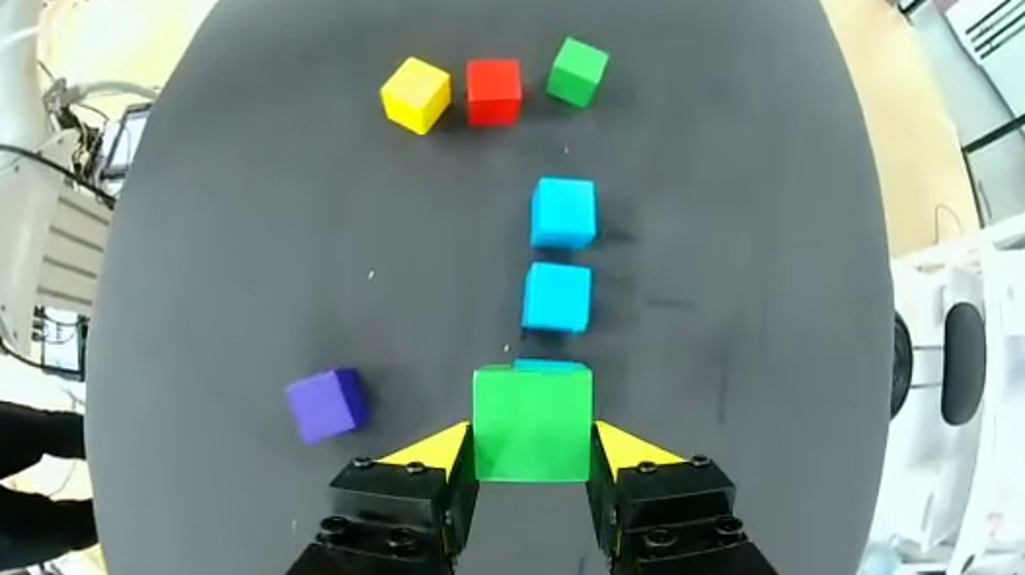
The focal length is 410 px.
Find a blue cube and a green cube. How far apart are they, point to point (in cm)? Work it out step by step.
Blue cube: at (562, 213), depth ≈ 21.1 cm
Green cube: at (531, 410), depth ≈ 9.8 cm
Gap across the image ≈ 6.7 cm
Depth gap = 21.1 − 9.8 = 11.3 cm
Straight-line distance = √(gap across the image² + depth gap²) = √(6.7² + 11.3²) = 13.1 cm
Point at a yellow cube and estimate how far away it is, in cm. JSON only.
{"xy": [419, 88], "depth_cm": 21.0}
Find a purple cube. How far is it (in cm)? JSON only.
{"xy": [328, 404], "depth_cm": 17.1}
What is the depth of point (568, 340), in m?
0.23
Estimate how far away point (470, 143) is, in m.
0.24
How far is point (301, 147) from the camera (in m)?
0.22
